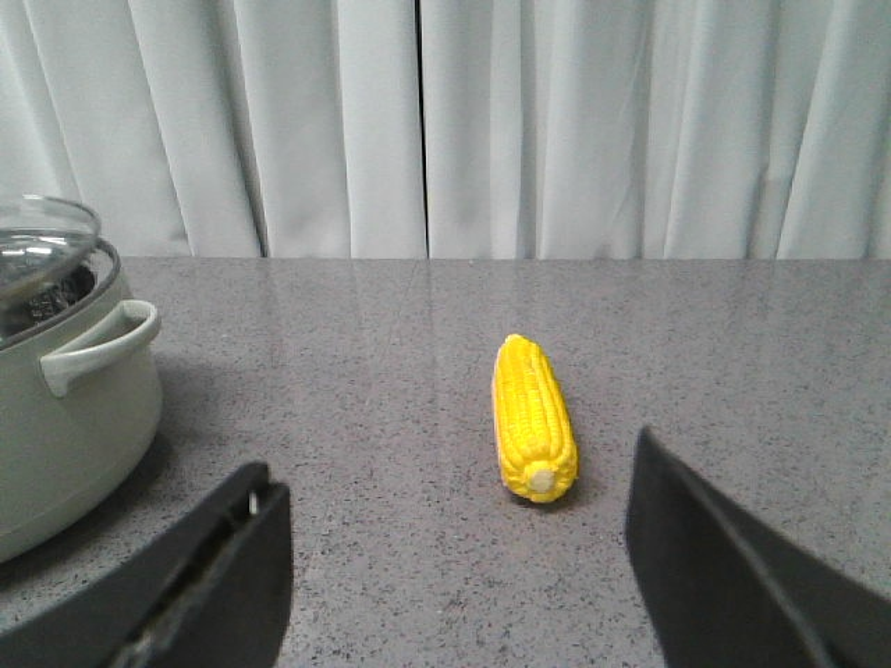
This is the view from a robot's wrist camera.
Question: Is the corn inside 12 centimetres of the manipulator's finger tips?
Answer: No.

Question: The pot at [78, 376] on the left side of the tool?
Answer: Yes.

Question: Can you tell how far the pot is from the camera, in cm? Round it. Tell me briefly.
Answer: The depth of the pot is 36 centimetres.

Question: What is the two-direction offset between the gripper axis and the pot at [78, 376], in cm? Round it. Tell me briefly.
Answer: Move 20 centimetres left and 9 centimetres down.

